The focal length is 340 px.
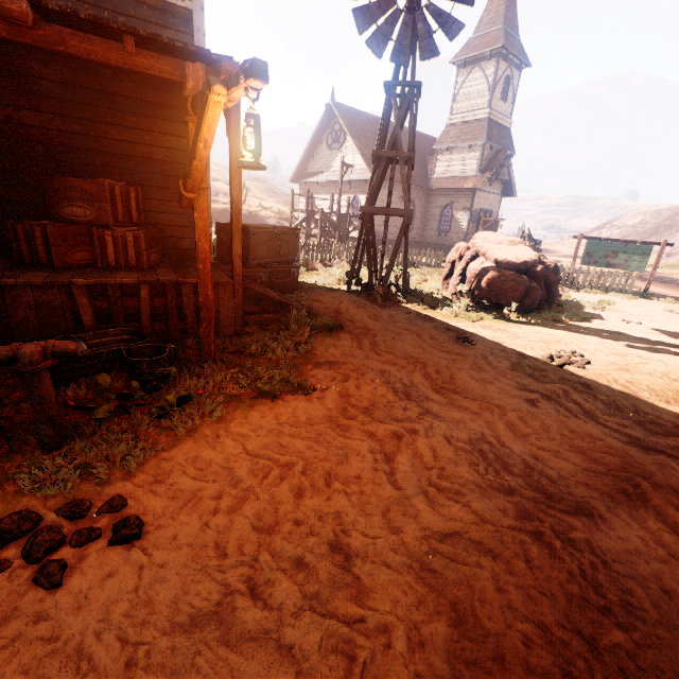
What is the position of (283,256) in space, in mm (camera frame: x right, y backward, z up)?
(-1418, -8641, 2120)

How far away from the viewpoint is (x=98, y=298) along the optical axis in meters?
4.64

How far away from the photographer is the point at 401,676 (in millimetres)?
1604

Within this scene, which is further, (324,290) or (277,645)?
(324,290)

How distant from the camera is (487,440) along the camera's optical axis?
353cm

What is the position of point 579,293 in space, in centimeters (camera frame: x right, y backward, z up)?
(999, -1411, 192)

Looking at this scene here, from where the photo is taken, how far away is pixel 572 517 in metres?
2.64

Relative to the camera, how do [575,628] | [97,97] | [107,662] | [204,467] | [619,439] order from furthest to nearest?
[97,97] → [619,439] → [204,467] → [575,628] → [107,662]

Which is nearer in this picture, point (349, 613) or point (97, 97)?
point (349, 613)

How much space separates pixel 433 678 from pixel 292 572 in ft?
2.89

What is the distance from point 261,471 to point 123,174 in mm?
5721

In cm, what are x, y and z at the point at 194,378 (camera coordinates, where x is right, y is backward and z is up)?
(-168, -394, -45)

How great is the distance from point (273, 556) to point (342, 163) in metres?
21.4

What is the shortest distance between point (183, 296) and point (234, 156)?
2.14 meters

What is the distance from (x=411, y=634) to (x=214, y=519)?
139 centimetres

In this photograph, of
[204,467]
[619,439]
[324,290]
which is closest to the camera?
[204,467]

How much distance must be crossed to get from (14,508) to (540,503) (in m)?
3.85

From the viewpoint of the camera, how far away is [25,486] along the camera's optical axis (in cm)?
246

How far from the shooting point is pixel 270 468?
2852 millimetres

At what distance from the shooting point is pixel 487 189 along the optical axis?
1006 inches

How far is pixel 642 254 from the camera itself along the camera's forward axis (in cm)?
1452

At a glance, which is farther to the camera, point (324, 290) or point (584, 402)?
point (324, 290)

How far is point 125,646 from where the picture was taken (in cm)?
163
